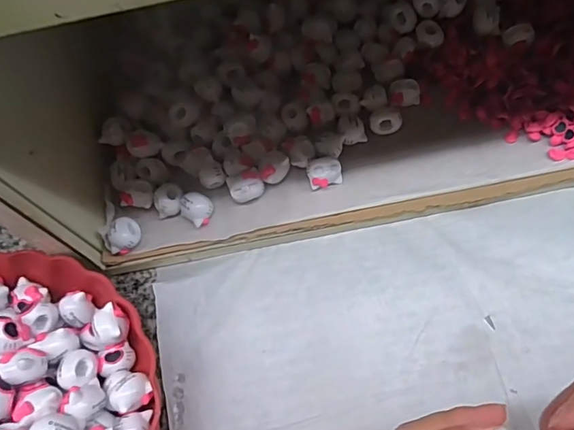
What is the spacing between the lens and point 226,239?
1.182 feet

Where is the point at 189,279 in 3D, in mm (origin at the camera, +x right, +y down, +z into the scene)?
(-71, 48, 358)

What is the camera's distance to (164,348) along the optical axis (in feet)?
1.097

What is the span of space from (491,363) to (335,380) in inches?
4.05

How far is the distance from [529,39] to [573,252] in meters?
0.181

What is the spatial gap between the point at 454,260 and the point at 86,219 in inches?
10.65

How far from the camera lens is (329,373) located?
30.8 centimetres

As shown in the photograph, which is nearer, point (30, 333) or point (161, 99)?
point (30, 333)

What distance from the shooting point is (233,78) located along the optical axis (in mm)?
410

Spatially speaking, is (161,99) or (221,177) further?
(161,99)

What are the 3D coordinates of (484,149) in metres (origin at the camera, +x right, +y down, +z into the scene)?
(0.155, -0.051, 0.354)

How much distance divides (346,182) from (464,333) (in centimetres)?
14.3

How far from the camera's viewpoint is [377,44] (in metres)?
0.411

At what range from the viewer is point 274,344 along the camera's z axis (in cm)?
32.8

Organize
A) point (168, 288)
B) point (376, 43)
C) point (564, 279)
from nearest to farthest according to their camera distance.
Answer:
point (564, 279)
point (168, 288)
point (376, 43)

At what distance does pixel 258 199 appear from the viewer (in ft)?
1.221

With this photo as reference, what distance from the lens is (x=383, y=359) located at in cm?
30.4

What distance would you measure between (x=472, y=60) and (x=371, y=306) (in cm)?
22.0

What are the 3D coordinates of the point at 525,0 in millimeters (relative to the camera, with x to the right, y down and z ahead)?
(201, -180, 381)

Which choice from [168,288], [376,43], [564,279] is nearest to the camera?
[564,279]

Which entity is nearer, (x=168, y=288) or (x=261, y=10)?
(x=168, y=288)

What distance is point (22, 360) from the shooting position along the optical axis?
0.988 ft

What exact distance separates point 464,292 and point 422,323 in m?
0.037
